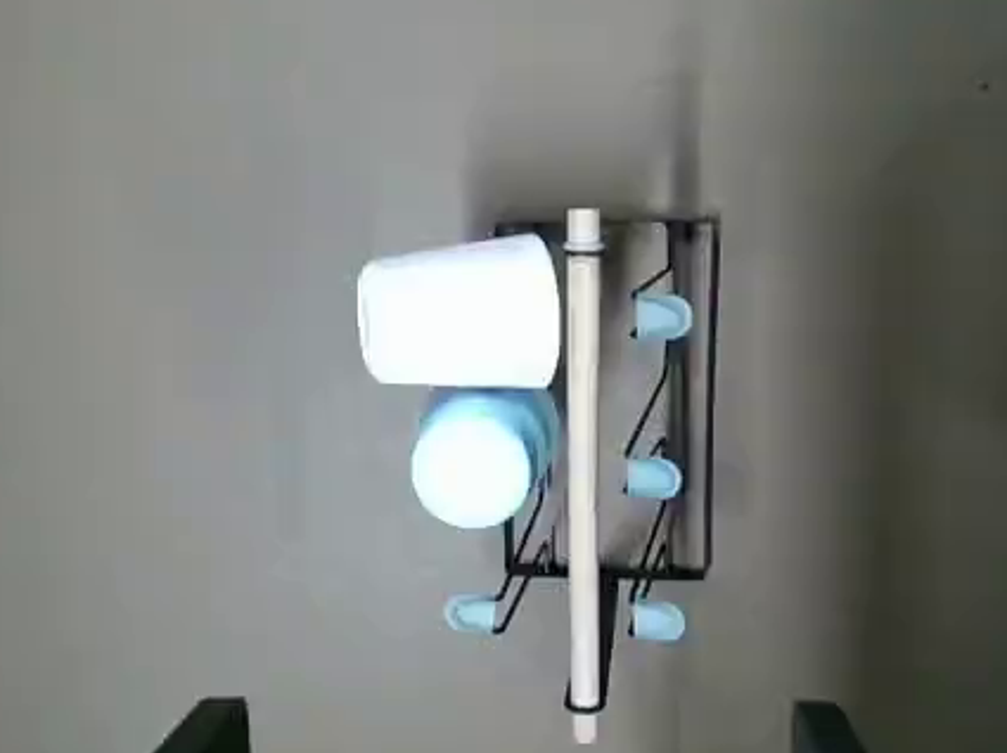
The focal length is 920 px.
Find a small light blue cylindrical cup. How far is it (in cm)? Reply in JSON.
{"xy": [484, 448], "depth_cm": 42.2}
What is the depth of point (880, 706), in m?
0.609
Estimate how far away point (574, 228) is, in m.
0.384
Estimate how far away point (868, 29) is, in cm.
51.9
